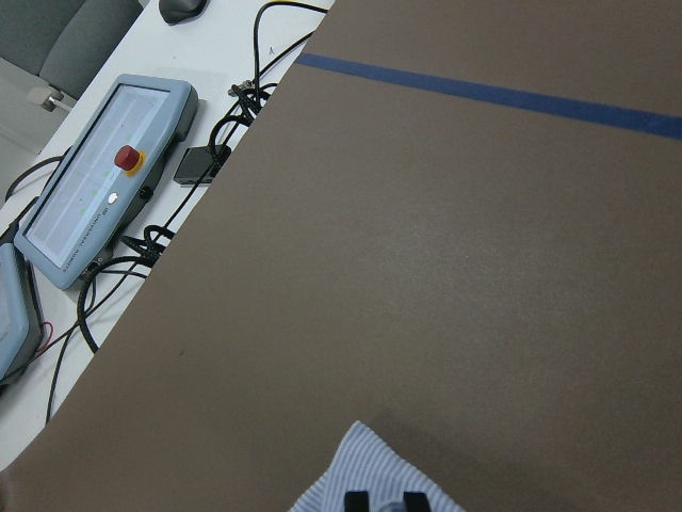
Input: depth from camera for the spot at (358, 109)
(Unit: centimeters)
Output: 31.4
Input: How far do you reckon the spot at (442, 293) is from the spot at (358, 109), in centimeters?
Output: 14.5
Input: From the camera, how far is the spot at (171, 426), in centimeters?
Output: 28.3
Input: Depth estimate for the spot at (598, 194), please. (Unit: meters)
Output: 0.208
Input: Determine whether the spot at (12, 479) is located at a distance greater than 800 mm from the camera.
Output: No.
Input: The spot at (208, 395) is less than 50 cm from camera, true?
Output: Yes.
